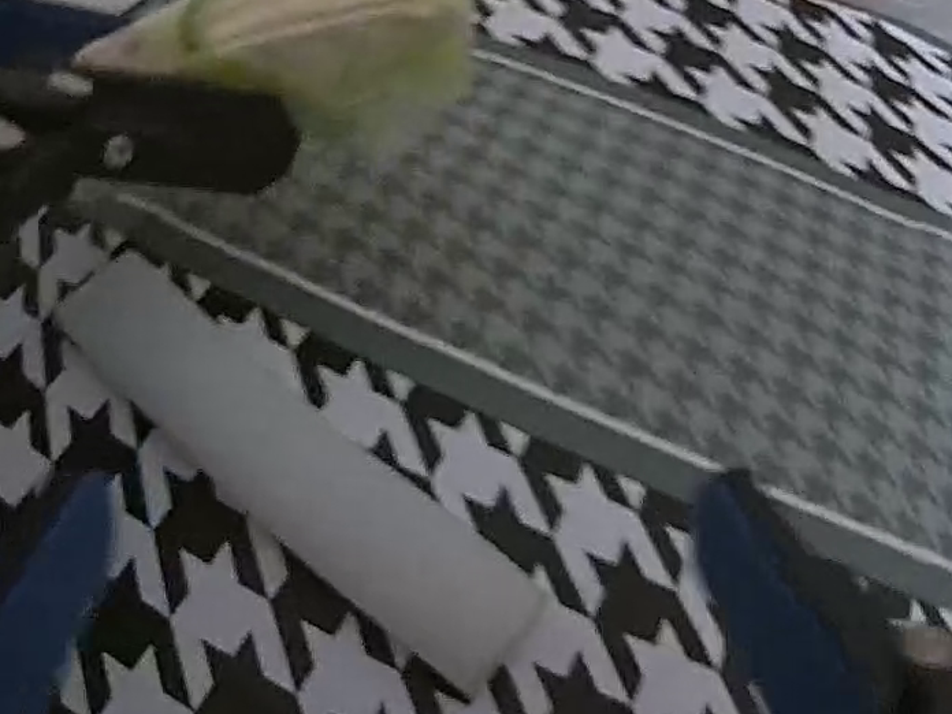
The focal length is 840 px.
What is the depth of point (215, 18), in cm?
13.3
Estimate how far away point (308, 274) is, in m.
0.180
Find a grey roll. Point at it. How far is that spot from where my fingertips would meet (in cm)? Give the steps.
Where the fingertips would meet: at (407, 478), depth ≈ 12.9 cm
Grey roll: at (319, 453), depth ≈ 14.1 cm
Ahead = object depth - fingertip depth = 14.1 - 12.9 = 1.2 cm
Right of the fingertips ≈ -1.5 cm
Down from the fingertips ≈ -0.1 cm
Total distance = sqrt(ahead^2 + right^2 + down^2) = sqrt(1.2^2 + (-1.5)^2 + (-0.1)^2) = 1.9 cm
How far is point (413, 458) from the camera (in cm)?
15.0
